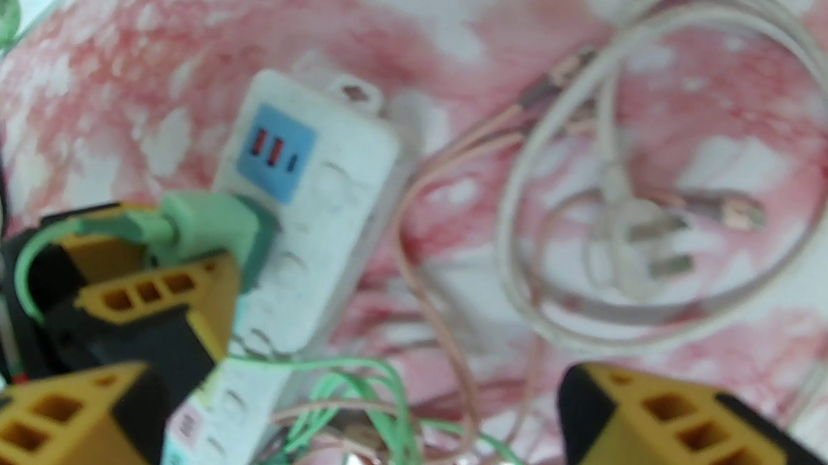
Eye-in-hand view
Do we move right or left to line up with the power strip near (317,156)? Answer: left
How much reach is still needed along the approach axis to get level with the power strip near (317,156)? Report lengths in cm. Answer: 11 centimeters
